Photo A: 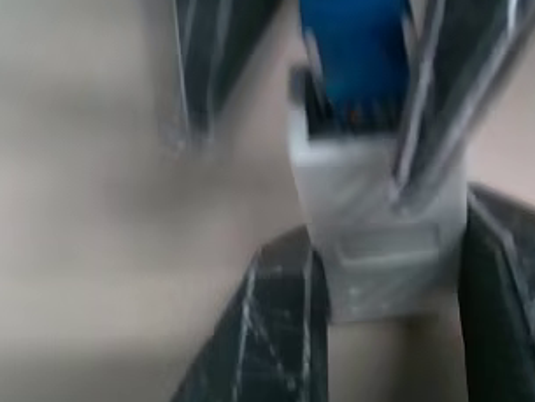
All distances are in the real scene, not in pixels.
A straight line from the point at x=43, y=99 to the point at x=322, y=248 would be 0.068 meters long.
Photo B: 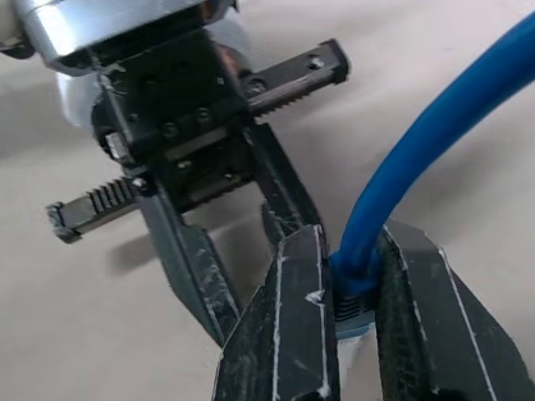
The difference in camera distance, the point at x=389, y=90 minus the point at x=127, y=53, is 0.087 meters.
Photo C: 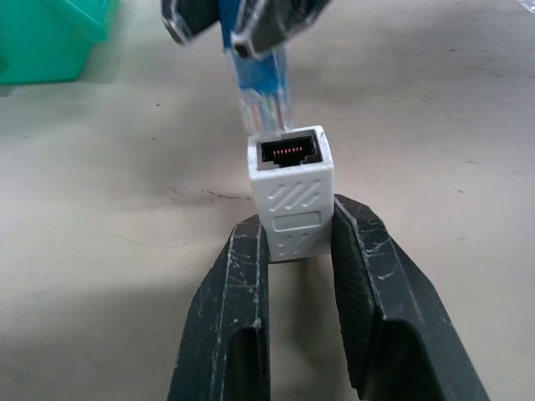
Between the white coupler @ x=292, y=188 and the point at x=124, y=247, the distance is 0.058 meters.
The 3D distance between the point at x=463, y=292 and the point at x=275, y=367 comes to 0.053 meters.
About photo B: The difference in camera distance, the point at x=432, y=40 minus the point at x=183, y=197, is 0.075 meters.
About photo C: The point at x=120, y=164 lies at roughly 0.124 meters from the camera.
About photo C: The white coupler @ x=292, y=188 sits 0.079 meters from the camera.
